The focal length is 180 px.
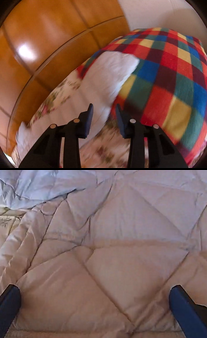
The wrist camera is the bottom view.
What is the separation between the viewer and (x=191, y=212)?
0.173 metres

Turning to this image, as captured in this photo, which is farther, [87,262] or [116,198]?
[116,198]

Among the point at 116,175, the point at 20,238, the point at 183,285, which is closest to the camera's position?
the point at 183,285

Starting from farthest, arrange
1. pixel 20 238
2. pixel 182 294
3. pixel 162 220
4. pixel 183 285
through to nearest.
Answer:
pixel 162 220 → pixel 20 238 → pixel 183 285 → pixel 182 294

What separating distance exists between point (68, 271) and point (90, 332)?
0.153 feet

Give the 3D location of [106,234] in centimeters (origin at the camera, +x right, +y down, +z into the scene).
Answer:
(0.2, -1.6, 15.2)

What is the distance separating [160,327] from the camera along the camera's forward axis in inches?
3.93

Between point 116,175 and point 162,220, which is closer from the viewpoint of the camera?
point 162,220

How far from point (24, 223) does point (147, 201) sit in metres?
0.123

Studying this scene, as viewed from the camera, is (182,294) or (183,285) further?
(183,285)

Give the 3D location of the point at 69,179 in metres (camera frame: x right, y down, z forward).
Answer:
(-0.036, -0.080, 0.183)

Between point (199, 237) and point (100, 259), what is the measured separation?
0.098 meters

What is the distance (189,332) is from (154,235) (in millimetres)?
90

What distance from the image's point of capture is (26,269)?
124 millimetres

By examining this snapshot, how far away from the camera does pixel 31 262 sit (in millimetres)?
128

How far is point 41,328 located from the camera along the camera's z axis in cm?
9.5

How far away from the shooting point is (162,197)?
18.3 centimetres

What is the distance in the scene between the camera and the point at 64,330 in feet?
0.314

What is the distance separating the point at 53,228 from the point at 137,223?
7.4 centimetres

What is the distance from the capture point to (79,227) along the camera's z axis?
153 millimetres

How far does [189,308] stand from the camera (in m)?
0.085

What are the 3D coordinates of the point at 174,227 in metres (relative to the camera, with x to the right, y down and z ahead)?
(0.066, -0.024, 0.159)

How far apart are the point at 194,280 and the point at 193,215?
0.270 feet
